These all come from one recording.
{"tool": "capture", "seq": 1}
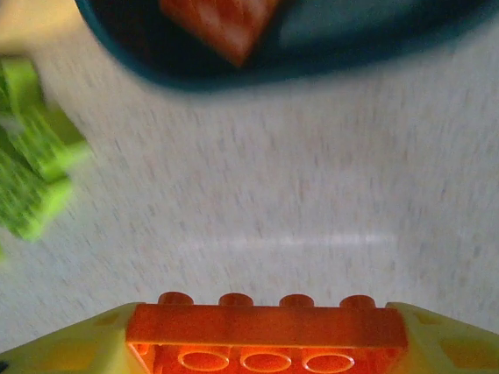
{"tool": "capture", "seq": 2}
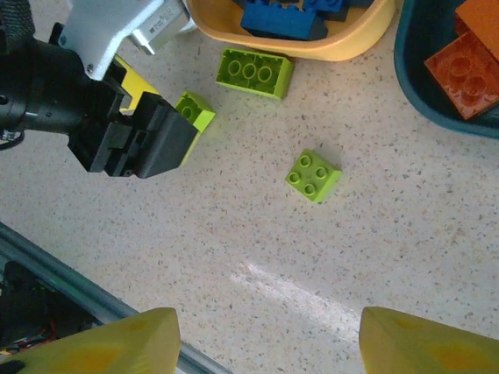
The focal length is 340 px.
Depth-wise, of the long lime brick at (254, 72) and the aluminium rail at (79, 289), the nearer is the long lime brick.
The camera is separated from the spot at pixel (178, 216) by 14.5 inches.
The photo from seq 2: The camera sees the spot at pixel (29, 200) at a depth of 20.2 inches.
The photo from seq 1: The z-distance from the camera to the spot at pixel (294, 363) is 3.6 inches.
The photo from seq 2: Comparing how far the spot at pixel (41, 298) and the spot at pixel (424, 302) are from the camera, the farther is the spot at pixel (41, 298).
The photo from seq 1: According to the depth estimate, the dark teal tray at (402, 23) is 6.2 inches from the camera.
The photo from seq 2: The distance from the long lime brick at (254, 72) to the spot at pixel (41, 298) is 16.3 inches.
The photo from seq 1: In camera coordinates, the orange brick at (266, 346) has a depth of 3.0 inches.
